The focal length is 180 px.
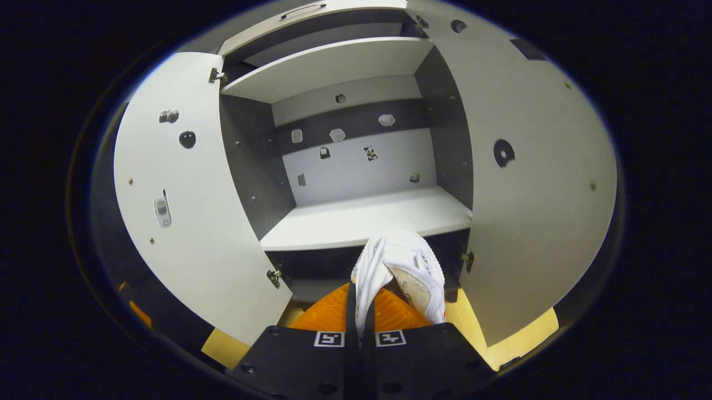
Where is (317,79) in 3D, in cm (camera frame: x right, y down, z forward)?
(-11.9, -42.2, 39.9)

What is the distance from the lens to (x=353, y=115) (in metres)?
0.49

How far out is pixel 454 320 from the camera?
0.34 m

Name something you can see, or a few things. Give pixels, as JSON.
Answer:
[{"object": "white shoe", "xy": [403, 261]}]

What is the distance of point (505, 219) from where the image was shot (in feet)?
0.60

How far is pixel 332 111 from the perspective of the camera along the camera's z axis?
0.49m

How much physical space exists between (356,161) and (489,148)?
0.41 m

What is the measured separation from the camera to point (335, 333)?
0.07 meters

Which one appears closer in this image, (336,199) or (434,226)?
(434,226)

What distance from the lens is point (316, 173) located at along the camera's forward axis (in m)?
0.58

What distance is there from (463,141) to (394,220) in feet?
0.80

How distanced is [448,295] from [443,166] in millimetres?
429

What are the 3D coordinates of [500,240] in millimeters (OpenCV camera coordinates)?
(211, 61, 195)

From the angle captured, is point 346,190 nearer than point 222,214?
No

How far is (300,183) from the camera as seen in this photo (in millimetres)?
597

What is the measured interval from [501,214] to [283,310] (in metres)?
0.51

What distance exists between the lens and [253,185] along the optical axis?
0.40 meters

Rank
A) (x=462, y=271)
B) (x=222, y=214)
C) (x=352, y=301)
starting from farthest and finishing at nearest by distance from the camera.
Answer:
(x=462, y=271)
(x=222, y=214)
(x=352, y=301)
